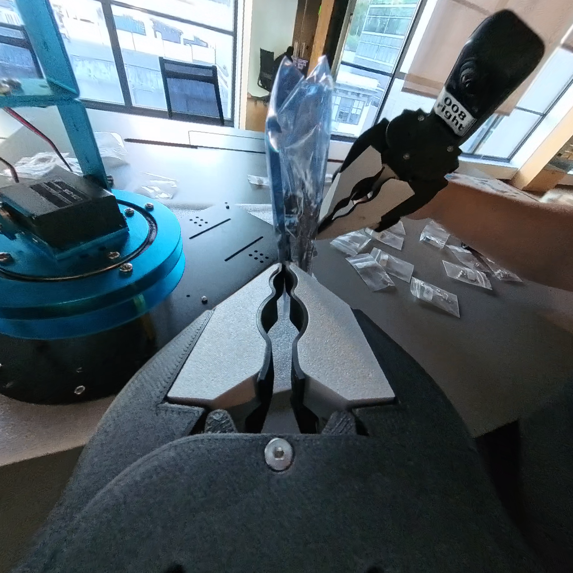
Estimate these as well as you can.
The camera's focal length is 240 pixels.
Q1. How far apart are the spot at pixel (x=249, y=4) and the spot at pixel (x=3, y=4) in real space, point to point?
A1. approx 210.1 cm

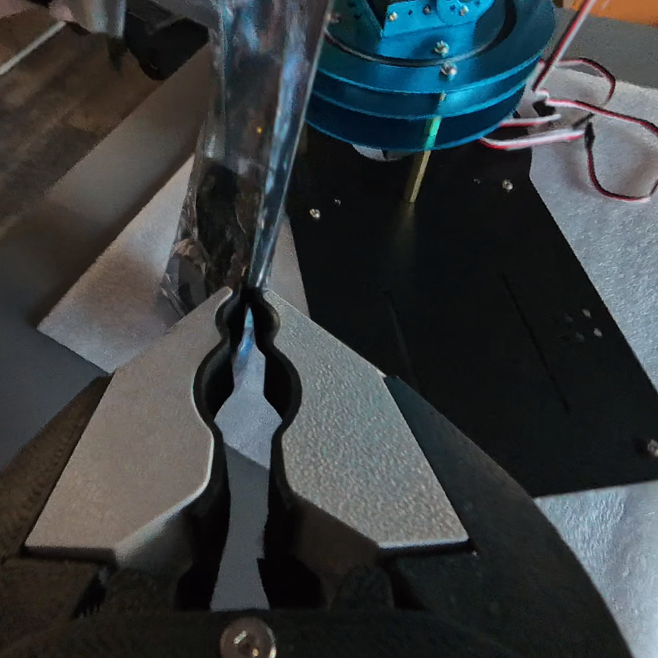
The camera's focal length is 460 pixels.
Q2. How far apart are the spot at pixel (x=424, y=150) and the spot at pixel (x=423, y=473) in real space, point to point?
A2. approx 17.4 cm

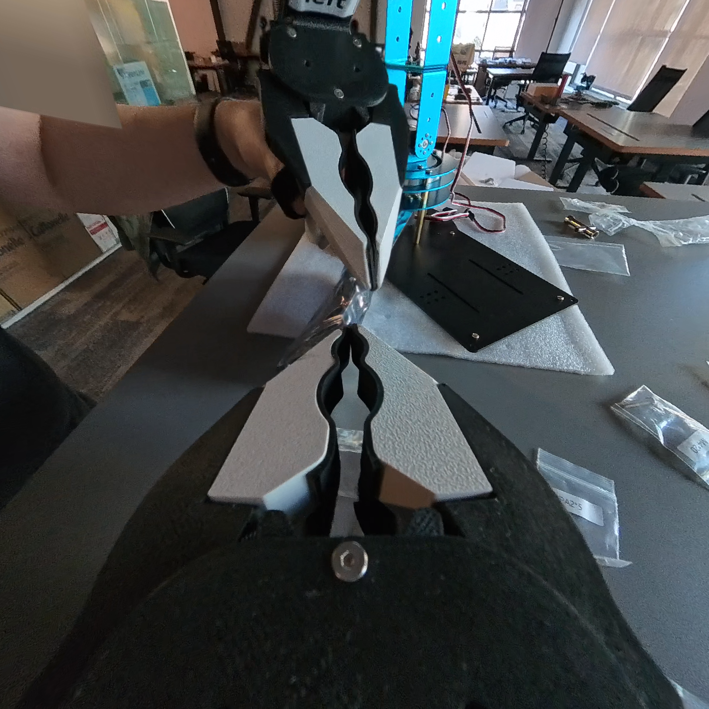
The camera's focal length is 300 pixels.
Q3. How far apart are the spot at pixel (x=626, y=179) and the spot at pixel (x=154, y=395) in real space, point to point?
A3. approx 287.0 cm

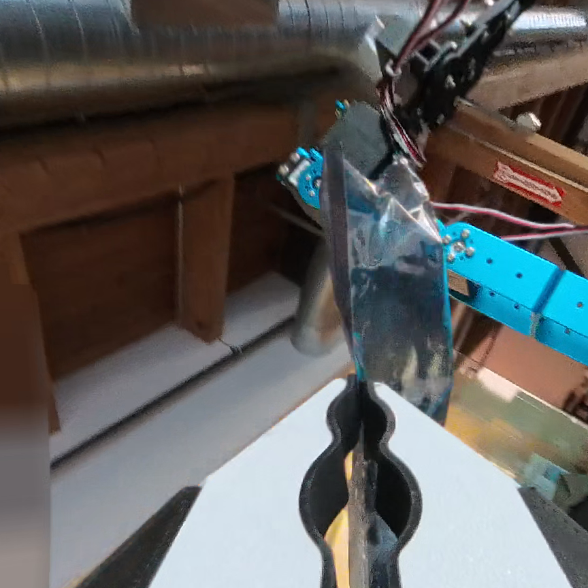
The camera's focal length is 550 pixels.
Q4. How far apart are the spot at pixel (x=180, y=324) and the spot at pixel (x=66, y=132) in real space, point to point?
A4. approx 172.5 cm

